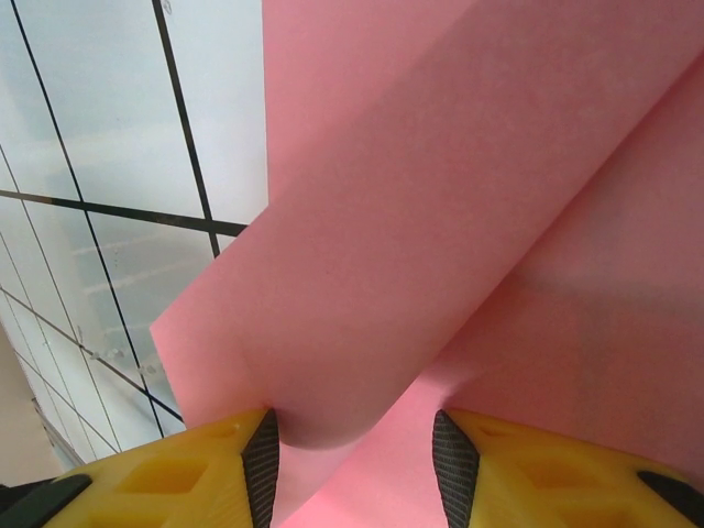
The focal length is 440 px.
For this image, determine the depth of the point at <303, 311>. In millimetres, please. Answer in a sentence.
The point at <303, 311> sits about 81 mm away.

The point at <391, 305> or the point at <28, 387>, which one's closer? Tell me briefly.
the point at <391, 305>

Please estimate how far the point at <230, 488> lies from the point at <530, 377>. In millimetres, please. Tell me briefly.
Around 51 mm.

